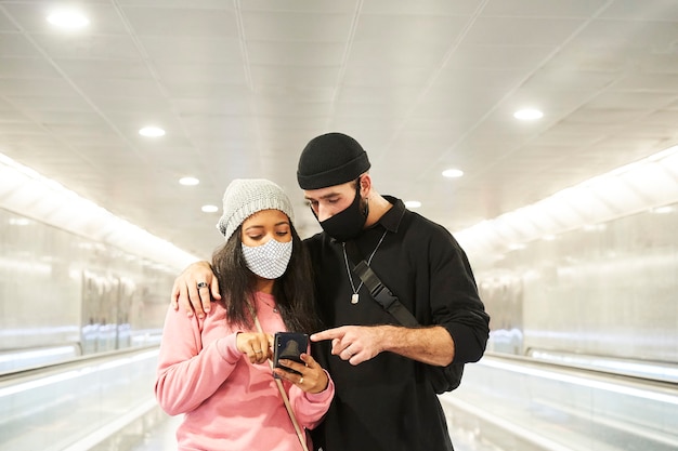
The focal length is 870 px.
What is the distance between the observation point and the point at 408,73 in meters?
8.66

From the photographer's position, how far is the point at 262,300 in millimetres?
3328

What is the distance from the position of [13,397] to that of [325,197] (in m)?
7.68

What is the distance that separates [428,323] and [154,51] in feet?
18.0

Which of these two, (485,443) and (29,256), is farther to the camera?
(29,256)

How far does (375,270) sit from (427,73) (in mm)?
5651

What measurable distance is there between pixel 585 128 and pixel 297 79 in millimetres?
4299

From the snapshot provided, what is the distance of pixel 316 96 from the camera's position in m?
9.66

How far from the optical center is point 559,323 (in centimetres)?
1845

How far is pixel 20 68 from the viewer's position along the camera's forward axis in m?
8.67

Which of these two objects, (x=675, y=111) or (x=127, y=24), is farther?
(x=675, y=111)

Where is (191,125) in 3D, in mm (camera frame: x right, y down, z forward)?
(-1913, -1289, 11219)

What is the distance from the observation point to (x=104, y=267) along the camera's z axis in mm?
22859

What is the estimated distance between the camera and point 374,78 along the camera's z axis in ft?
29.0

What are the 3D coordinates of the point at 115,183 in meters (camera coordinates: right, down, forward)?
(-4.17, -0.79, 16.17)

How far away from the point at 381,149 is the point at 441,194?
197 inches

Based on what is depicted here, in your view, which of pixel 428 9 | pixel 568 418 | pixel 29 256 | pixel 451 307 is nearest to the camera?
pixel 451 307

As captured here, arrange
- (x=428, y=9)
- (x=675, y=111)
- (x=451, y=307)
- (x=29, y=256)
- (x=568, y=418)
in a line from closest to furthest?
(x=451, y=307)
(x=428, y=9)
(x=675, y=111)
(x=568, y=418)
(x=29, y=256)

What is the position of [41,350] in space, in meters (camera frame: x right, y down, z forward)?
(-5.53, 2.34, 16.12)

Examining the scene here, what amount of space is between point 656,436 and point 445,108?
4.44 meters

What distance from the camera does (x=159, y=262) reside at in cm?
3234

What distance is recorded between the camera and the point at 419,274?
10.8ft

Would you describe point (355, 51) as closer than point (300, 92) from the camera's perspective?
Yes
